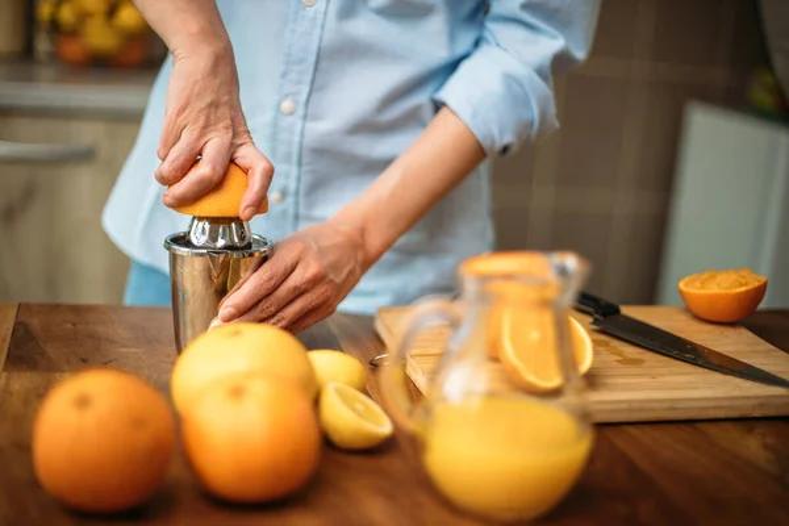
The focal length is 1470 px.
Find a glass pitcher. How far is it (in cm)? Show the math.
Pixel: (501, 385)
Edge pixels: (491, 517), (512, 254)
Apparent span = √((512 - 491)² + (517 - 254)²) = 264 px
Physical span ≈ 16.3 cm
Distance = focal length × physical span / apparent span = 1470 × 16.3 / 264 = 90.8 cm
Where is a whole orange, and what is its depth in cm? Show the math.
Pixel: (239, 359)
Edge pixels: (172, 368), (305, 351)
Apparent span = √((305 - 172)² + (368 - 351)²) = 134 px
Physical span ≈ 9.0 cm
Distance = focal length × physical span / apparent span = 1470 × 9.0 / 134 = 98.7 cm
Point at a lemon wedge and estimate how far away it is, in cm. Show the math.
Pixel: (351, 418)
Edge pixels: (321, 395), (383, 441)
Apparent span = √((383 - 321)² + (441 - 395)²) = 77 px
Physical span ≈ 5.3 cm
Distance = focal length × physical span / apparent span = 1470 × 5.3 / 77 = 101.2 cm
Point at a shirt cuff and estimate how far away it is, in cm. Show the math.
Pixel: (499, 100)
Edge pixels: (455, 70), (549, 132)
Apparent span = √((549 - 455)² + (132 - 70)²) = 113 px
Physical span ≈ 10.7 cm
Distance = focal length × physical span / apparent span = 1470 × 10.7 / 113 = 139.2 cm
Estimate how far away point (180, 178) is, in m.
1.173
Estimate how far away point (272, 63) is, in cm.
146.7
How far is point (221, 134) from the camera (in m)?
1.210
